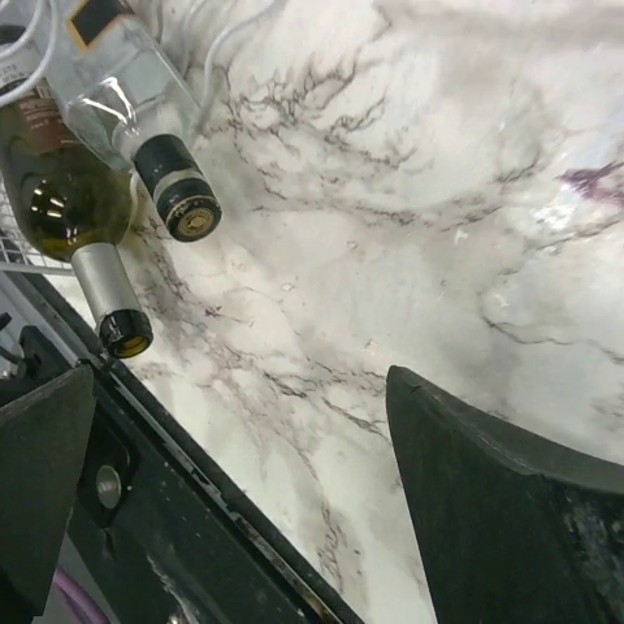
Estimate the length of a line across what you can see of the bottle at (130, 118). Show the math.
Actual size ≈ 6.8 cm
Edge pixels: (91, 148), (182, 81)
Size in pixels = √((182 - 91)² + (148 - 81)²) = 113 px
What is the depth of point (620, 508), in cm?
5.4
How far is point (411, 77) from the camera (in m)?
0.231
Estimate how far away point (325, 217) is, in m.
0.259
